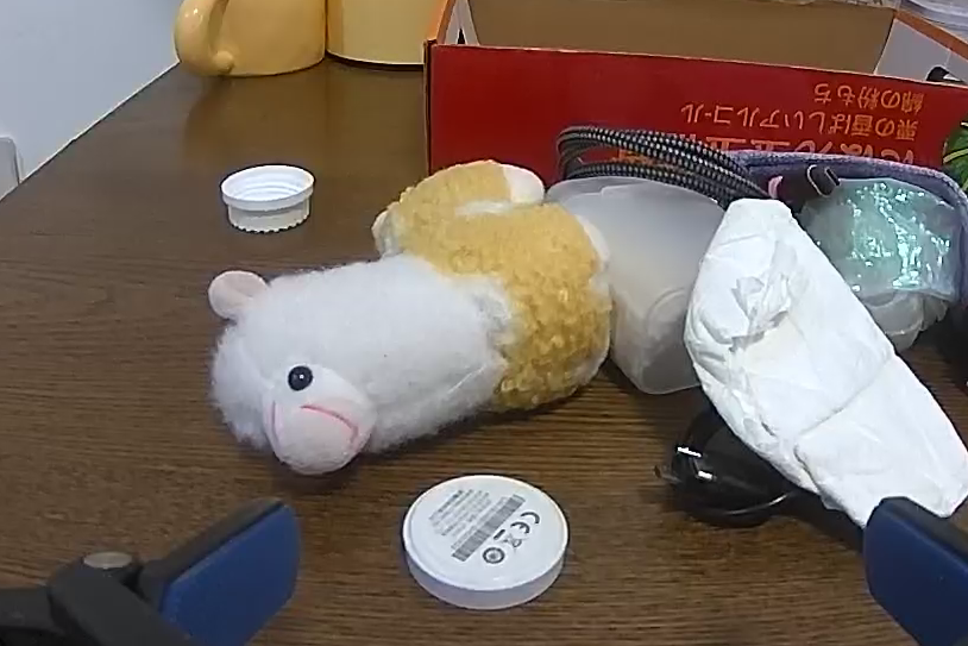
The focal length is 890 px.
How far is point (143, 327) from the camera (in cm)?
29.5
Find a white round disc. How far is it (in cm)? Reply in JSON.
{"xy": [484, 543], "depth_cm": 20.8}
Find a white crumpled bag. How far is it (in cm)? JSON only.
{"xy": [816, 361], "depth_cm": 24.6}
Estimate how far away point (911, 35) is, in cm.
58.5
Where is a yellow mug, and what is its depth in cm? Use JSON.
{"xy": [257, 29], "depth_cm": 56.2}
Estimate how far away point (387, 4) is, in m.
0.585
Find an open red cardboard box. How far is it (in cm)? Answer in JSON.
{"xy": [745, 110], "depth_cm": 40.5}
